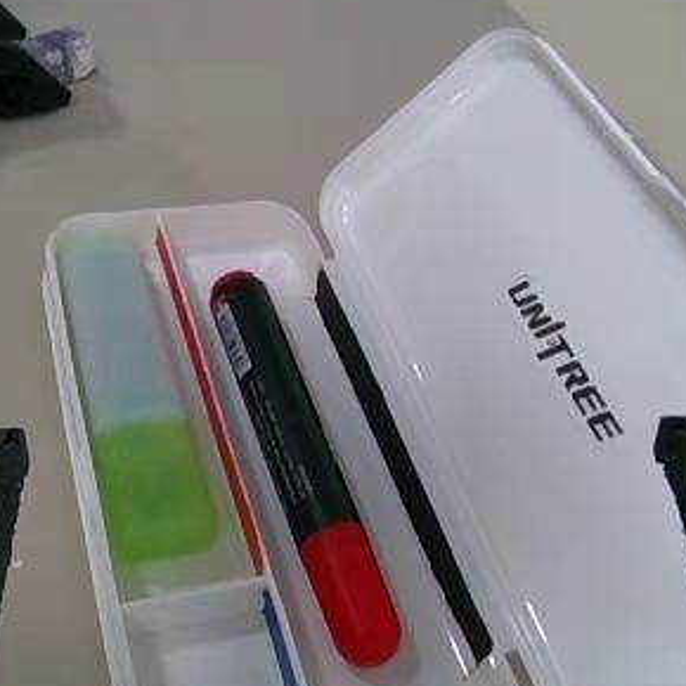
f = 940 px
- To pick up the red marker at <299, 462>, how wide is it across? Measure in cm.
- Looks like 1.7 centimeters.
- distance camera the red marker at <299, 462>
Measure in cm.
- The red marker at <299, 462> sits about 24.5 centimeters away.
